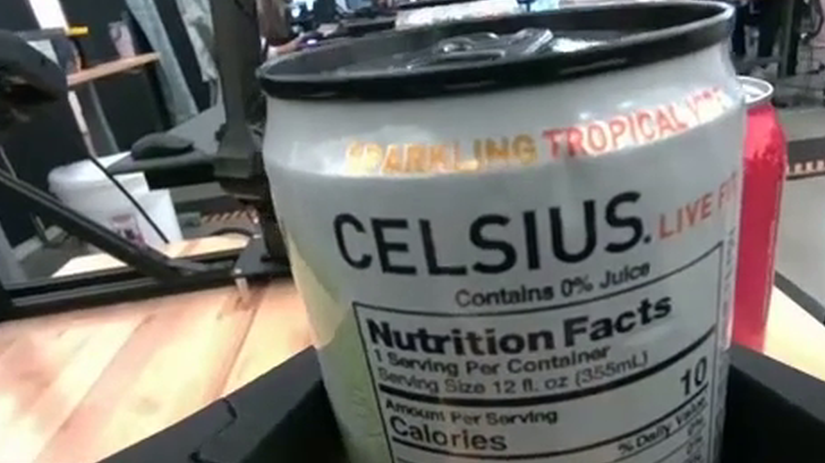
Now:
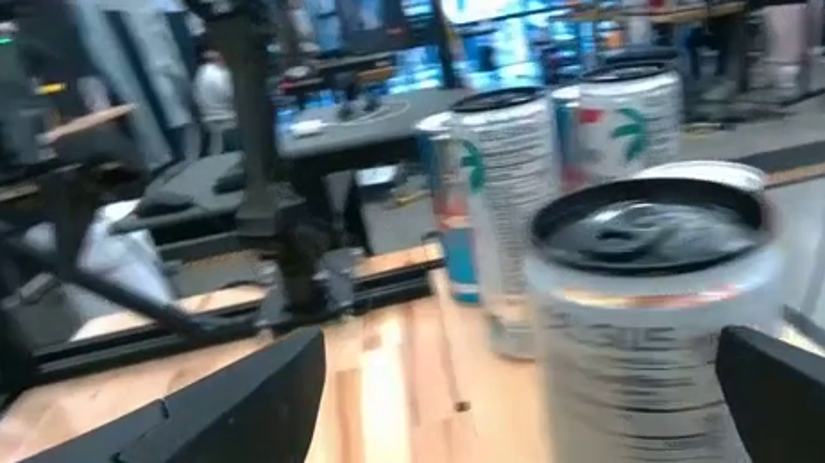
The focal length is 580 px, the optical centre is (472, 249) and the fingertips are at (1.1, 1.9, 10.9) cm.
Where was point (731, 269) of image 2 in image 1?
[622, 84]
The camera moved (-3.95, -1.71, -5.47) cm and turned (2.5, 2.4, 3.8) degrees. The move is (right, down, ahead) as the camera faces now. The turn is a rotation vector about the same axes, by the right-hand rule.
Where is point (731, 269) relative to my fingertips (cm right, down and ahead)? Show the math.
In image 1: (622, 84)
Lens distortion: small
With the camera's turn undone = (622, 84) rotated by (-2.5, -2.4, -3.8) degrees = (585, 104)
Disparity in y = 104 - 269 = -165 px
Pixels from centre = 104 - 249 = -145 px
Depth = (focal length * move down - pixels from centre * move ahead) / disparity = (580 * (-1.71) - (-145) * (-5.47)) / (-165) = (-991.8 - 793.15) / (-165) = -1784.95 / (-165) = 10.8 cm
Right of the camera = (x - centre x) * depth / focal length = (731 - 472) * 10.8 / 580 = 4.8 cm
Down from the camera = (y - centre y) * depth / focal length = (269 - 249) * 10.8 / 580 = 0.4 cm
From the fingertips = (right, down, depth) - fingertips = (4.8, 0.4, 10.8) - (1.1, 1.9, 10.9) = (3.7, -1.5, -0.1) cm
Between the fingers? maybe
